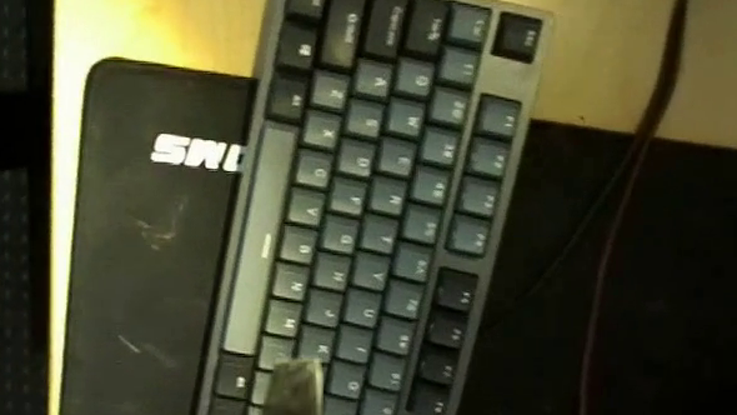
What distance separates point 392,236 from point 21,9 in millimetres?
931

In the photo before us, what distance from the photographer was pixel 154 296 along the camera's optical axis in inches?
18.94

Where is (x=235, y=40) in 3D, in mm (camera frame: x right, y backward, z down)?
(-66, -468, -82)

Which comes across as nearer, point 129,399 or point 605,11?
point 605,11

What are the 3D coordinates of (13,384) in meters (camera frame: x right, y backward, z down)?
(-0.480, -1.243, 0.240)

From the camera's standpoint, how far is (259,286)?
1.479ft

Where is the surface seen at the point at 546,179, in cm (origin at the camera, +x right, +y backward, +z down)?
(9.1, -46.8, -1.4)

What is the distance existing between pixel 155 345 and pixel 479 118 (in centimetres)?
20.7

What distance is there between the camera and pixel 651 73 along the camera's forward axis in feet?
1.51

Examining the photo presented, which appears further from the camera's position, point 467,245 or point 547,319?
point 547,319

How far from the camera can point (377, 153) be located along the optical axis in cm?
44.2

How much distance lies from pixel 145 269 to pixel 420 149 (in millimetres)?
158

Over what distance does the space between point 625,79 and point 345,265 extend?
0.550ft

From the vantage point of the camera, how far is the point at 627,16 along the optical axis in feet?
1.50

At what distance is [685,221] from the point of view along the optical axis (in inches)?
18.43

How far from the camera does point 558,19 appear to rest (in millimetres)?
459

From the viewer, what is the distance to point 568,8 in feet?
1.50

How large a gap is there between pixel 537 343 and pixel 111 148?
24.1 centimetres

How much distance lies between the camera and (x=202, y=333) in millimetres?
482

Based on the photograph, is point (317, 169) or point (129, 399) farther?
point (129, 399)

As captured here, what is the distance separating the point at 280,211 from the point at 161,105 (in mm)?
83
